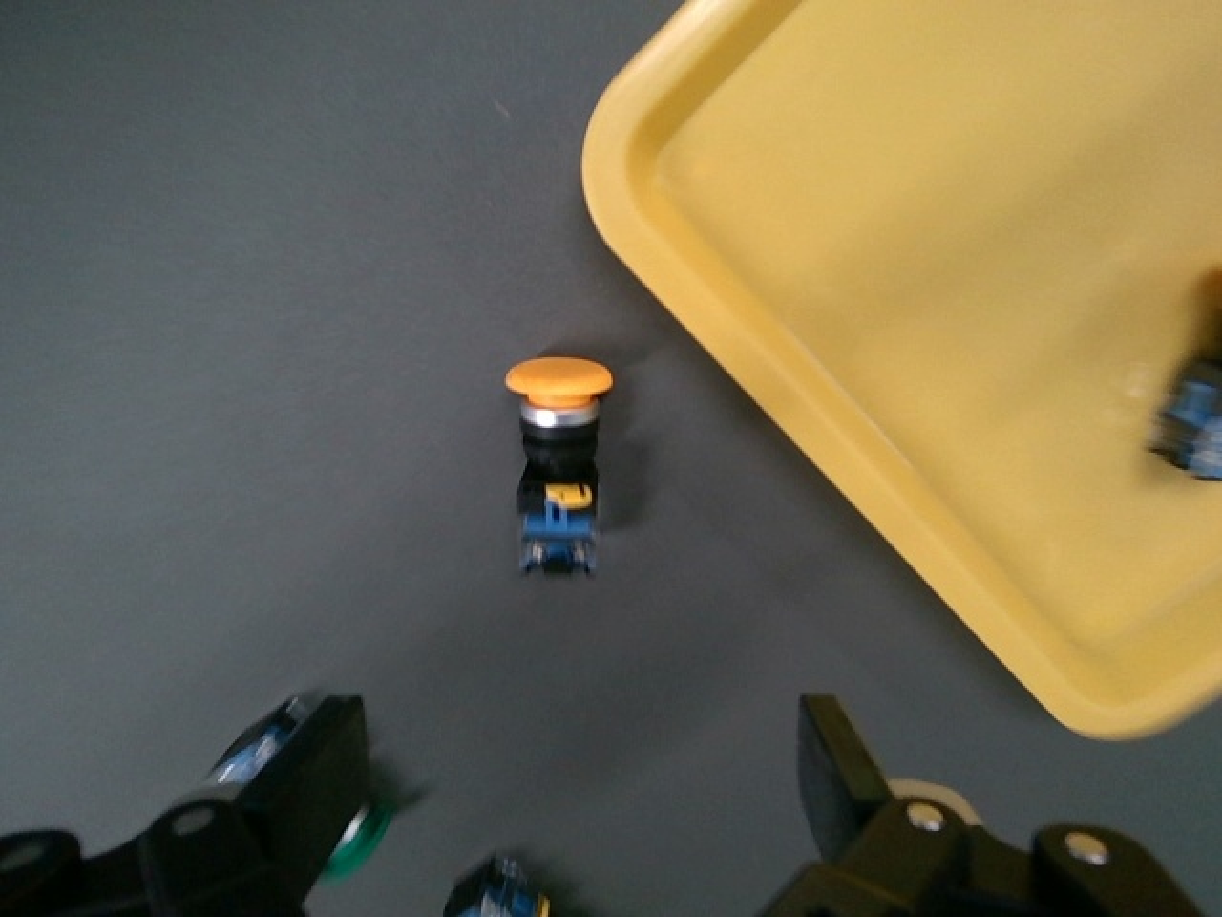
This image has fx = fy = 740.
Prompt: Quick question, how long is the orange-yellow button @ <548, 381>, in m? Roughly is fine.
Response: Approximately 0.04 m

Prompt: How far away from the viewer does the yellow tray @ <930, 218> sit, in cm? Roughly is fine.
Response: Approximately 27 cm

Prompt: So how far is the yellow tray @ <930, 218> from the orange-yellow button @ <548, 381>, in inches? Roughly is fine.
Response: Approximately 6 in

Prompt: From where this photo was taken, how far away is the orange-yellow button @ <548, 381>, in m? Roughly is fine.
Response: Approximately 0.25 m

